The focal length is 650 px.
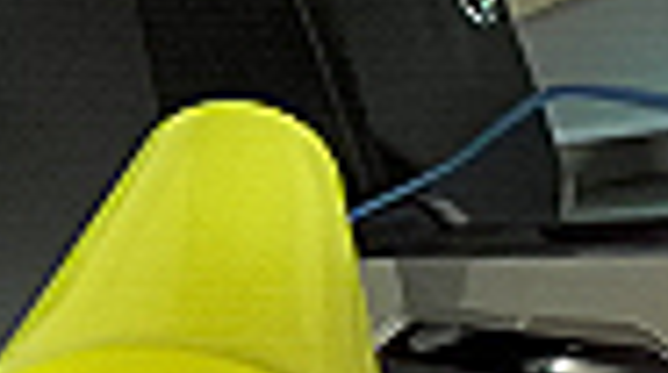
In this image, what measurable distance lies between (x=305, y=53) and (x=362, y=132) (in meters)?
0.094

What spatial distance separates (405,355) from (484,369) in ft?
0.128

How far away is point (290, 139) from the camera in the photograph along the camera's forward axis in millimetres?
171

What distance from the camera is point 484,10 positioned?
685mm

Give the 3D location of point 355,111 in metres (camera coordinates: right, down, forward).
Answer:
(0.018, -0.068, 0.590)

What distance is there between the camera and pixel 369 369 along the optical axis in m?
0.126

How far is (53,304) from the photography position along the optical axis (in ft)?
0.390

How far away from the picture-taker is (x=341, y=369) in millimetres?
115

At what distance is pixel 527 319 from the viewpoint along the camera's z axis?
272 mm

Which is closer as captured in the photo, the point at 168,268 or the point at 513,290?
the point at 168,268

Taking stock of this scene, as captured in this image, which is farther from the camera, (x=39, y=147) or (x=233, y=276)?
(x=39, y=147)

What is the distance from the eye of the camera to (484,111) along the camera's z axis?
2.169 ft

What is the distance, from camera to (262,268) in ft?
0.417

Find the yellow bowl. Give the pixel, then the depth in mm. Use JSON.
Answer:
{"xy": [197, 312], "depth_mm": 113}

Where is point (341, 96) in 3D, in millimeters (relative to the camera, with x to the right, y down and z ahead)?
(5, -82, 597)

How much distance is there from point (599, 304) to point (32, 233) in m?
0.336

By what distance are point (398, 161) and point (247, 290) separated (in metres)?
0.473
